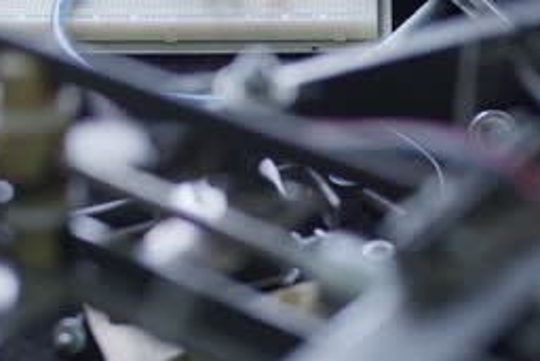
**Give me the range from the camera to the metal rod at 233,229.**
About 571 millimeters

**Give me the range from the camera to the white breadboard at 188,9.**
About 802 millimeters

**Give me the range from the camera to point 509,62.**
About 561 millimeters

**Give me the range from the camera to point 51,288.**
About 556 millimeters

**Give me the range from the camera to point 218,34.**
About 796 millimeters

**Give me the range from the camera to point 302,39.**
About 794 millimeters

